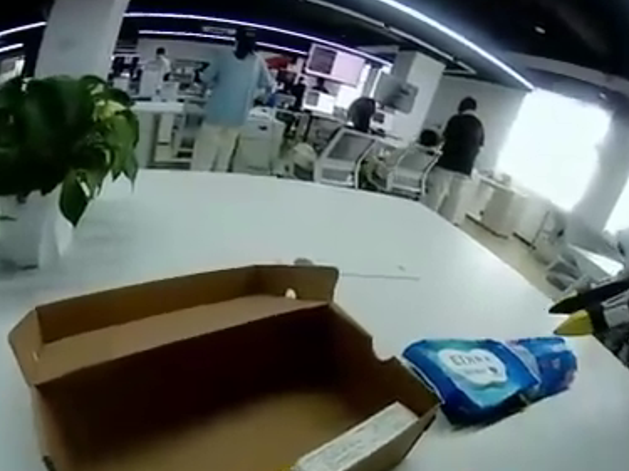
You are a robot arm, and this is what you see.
Input: Which would the camera see as farther away: pixel <183, 128> or the brown cardboard shoe box @ <205, 384>?
Output: Pixel <183, 128> is more distant.
Input: Where along the depth axis is the white label @ <354, 443>, counting from the camera?
Output: It's 0.225 m away.
Input: Which is at less depth: pixel <613, 223> or pixel <332, 17>?
Output: That would be pixel <613, 223>.
Input: How far from the camera would you say pixel <458, 349> is?
Output: Pixel <458, 349> sits about 0.419 m away.
Input: What's the depth of pixel <363, 346> in this frame?
Output: I'd estimate 0.315 m.
Input: Does pixel <252, 136> appear closer to the camera than pixel <106, 158> in this picture? Yes or no?
Output: no
Input: Say how far pixel <252, 136> is from the brown cardboard shoe box @ <205, 384>.
Output: About 2.752 m, straight-line.
